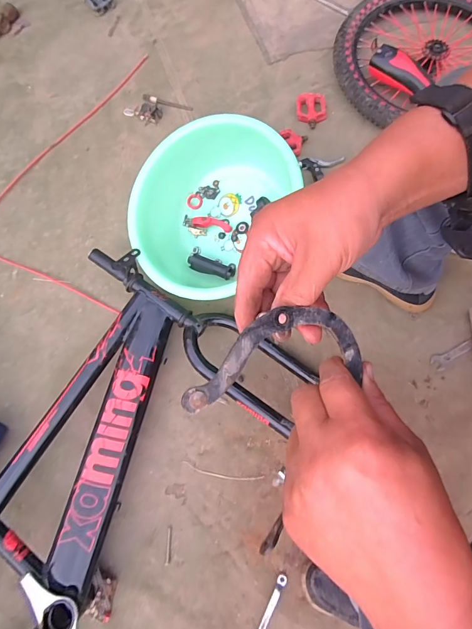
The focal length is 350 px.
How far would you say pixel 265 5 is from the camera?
94.7 cm

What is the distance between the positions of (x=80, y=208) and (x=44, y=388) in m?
0.404

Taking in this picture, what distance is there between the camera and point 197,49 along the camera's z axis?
941 millimetres

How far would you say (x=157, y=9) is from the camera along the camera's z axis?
0.981 meters

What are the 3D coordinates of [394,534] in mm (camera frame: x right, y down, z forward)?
(79, 106, 183)

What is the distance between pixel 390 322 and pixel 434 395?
0.155m

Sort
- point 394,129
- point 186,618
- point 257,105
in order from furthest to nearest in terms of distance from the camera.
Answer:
1. point 257,105
2. point 186,618
3. point 394,129

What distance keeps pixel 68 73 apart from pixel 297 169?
85.4 centimetres

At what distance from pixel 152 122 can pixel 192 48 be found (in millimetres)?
293

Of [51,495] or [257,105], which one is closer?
[51,495]

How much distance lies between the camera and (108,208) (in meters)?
0.842

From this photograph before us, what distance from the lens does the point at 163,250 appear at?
746 millimetres

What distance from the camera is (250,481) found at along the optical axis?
0.690 meters

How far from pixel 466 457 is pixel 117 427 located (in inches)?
24.64

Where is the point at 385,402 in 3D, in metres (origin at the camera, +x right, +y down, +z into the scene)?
(0.100, 0.057, 0.236)

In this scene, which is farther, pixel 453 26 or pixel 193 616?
pixel 453 26

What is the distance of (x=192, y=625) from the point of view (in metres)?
0.660

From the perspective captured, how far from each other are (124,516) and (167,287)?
1.335 feet

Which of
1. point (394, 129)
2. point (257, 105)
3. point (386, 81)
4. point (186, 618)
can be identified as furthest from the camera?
point (257, 105)

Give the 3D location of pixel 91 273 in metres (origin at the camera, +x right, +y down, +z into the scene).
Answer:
(-0.312, -0.098, 0.809)

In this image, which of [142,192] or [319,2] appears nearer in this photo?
[142,192]

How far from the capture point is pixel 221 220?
767mm

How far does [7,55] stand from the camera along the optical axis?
1.003 metres
